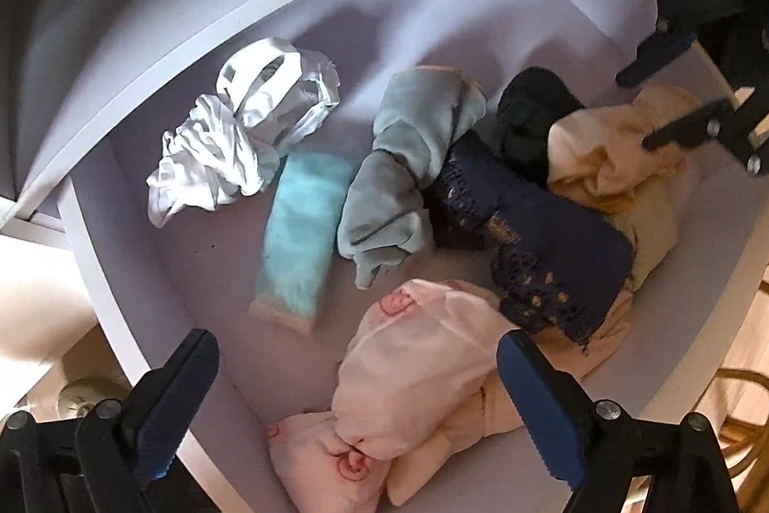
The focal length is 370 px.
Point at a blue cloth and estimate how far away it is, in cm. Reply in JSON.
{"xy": [315, 181], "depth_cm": 23.7}
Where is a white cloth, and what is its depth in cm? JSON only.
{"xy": [275, 91], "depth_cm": 21.2}
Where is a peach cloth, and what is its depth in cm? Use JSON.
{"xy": [598, 163], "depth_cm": 17.8}
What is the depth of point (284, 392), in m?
0.245
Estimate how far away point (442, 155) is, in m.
0.214
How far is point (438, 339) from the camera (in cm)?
16.0
